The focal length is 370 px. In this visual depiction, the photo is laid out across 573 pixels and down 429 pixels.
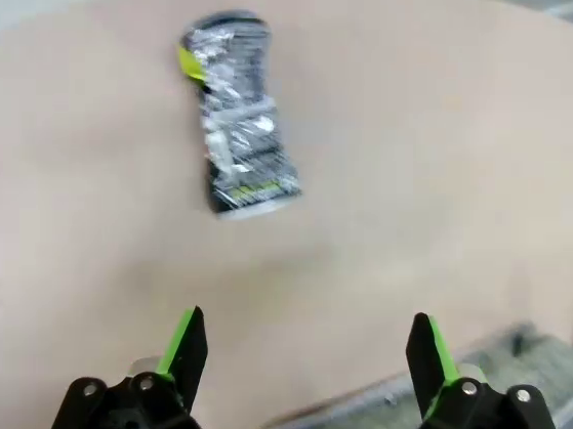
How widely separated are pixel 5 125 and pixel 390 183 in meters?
0.267

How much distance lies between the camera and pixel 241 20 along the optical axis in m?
0.177

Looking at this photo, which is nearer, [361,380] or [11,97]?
[11,97]

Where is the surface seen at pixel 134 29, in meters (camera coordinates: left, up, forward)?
(0.096, 0.120, 0.205)

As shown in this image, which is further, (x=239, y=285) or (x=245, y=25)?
(x=239, y=285)

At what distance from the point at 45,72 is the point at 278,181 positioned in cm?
16.9

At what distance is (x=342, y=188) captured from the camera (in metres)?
0.247

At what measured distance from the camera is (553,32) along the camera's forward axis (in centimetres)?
29.4

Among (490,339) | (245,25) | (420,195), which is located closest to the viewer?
(245,25)

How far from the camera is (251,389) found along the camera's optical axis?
9.66 inches

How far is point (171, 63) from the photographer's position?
21.3 centimetres

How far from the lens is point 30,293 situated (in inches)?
7.98

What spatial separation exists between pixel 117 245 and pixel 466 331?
28.5cm

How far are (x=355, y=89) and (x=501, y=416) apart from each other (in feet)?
0.703

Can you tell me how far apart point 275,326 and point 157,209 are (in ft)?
0.360

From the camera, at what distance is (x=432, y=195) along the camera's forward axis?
0.869 ft

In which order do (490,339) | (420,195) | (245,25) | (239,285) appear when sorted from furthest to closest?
(490,339) > (420,195) > (239,285) > (245,25)

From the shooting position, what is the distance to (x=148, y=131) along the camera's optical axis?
214 millimetres

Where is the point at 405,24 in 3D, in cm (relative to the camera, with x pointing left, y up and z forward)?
(-9.1, 14.6, 24.9)

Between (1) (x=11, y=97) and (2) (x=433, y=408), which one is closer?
(2) (x=433, y=408)

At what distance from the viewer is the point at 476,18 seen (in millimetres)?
265

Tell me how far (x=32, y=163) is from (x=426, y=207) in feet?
0.906

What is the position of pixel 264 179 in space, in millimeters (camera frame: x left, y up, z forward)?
(11, 18, 187)
